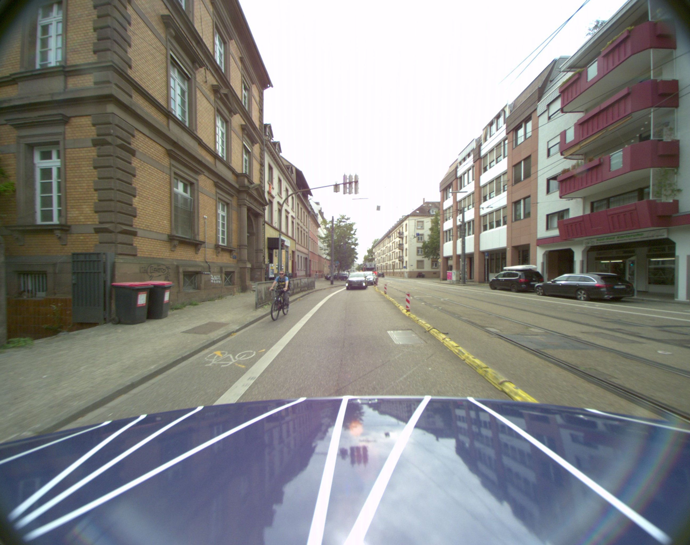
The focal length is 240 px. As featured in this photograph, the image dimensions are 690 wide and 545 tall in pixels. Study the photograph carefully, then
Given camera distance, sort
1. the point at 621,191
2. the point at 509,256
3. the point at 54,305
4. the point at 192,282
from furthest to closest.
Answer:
the point at 509,256 > the point at 621,191 > the point at 192,282 > the point at 54,305

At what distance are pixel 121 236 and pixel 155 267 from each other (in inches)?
53.8

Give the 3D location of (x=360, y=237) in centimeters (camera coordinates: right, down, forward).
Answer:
(276, -756, 4829)

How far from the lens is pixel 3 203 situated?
6.89 meters

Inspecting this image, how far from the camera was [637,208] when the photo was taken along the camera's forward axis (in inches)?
451

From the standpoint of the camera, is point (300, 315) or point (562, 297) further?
point (562, 297)

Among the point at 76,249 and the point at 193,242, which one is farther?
the point at 193,242

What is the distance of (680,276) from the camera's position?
11.0 meters

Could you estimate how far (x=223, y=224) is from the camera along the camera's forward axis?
1275 cm

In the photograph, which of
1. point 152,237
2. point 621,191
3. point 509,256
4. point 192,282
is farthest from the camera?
point 509,256

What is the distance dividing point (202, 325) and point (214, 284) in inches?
175

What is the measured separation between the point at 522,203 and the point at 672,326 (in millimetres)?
17288

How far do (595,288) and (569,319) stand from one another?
665 cm

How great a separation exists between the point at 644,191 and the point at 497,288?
404 inches

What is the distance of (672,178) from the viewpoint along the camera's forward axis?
1126 cm

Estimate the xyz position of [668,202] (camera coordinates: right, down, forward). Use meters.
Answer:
(14.97, -3.38, 11.25)

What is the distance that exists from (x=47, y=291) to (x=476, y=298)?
17.5 meters

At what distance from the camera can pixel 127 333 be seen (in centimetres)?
594

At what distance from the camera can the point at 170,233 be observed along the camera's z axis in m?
8.62

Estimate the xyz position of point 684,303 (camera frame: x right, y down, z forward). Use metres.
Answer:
(15.04, 1.26, 10.76)

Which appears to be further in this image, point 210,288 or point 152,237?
point 210,288

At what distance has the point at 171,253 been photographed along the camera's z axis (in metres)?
8.66

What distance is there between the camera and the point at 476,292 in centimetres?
1918
